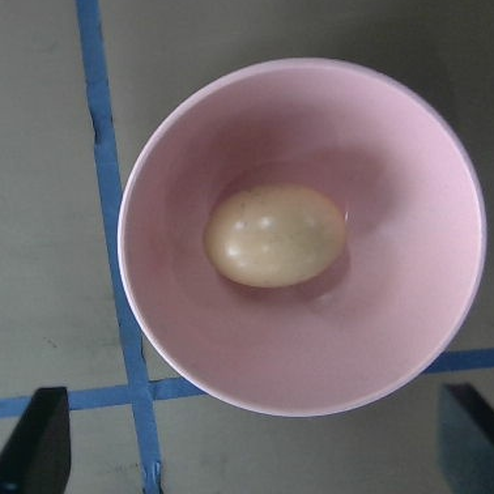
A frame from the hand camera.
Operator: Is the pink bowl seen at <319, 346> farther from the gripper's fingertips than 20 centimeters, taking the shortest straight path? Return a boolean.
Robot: false
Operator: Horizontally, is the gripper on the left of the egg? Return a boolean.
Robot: true
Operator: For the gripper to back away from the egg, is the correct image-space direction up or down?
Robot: down
